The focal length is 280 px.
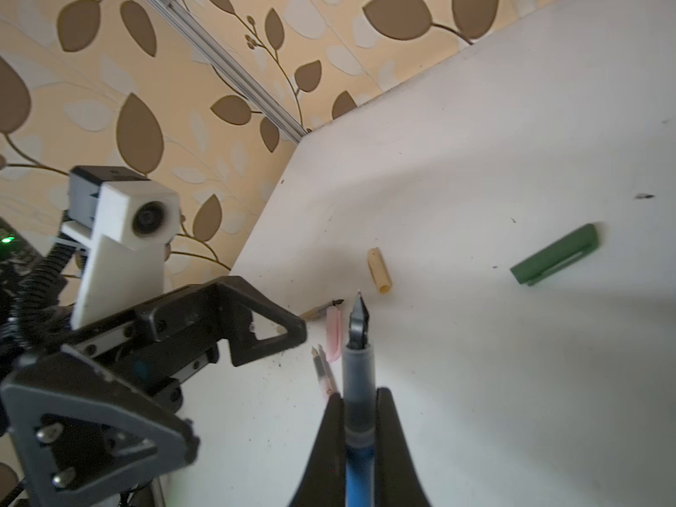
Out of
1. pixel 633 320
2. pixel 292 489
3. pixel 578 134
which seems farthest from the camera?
pixel 292 489

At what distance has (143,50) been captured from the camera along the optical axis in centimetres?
62.9

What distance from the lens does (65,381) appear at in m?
0.13

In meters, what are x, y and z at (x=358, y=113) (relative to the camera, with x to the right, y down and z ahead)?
(0.045, -0.277, 0.587)

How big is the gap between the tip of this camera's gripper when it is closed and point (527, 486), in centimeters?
13.9

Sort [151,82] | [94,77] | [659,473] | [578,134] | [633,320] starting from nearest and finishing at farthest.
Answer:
[659,473] < [633,320] < [578,134] < [94,77] < [151,82]

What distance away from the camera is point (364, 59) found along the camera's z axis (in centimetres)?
53.9

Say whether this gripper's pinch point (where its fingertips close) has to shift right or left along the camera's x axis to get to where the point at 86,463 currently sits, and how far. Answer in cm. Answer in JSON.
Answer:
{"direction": "left", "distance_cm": 11.9}

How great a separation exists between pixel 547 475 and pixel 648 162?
0.657ft

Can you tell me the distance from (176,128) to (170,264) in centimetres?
29.2

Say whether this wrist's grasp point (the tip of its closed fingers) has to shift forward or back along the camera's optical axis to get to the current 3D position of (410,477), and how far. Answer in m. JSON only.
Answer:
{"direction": "back", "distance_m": 0.036}

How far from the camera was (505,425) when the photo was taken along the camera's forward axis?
175 mm

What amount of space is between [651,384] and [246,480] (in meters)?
0.36

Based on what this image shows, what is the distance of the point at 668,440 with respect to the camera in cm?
12.5

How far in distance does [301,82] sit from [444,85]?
0.39 m

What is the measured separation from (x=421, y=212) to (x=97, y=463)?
300 millimetres

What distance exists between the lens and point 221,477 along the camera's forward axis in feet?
1.16

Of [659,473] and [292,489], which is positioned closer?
[659,473]

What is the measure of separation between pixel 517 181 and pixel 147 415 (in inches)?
11.64

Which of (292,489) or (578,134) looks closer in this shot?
(578,134)

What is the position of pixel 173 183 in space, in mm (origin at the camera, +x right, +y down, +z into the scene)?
(-370, -150, 671)

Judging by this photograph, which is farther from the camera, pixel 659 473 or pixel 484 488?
pixel 484 488

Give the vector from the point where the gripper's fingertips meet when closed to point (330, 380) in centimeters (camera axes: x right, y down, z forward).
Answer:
(-1.2, 7.5, 20.4)

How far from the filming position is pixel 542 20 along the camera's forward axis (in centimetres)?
31.9

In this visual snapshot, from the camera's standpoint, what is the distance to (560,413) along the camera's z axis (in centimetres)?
15.8

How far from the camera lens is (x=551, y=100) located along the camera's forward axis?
10.10 inches

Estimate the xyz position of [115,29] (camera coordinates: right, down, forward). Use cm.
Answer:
(-45.0, -42.7, 60.0)
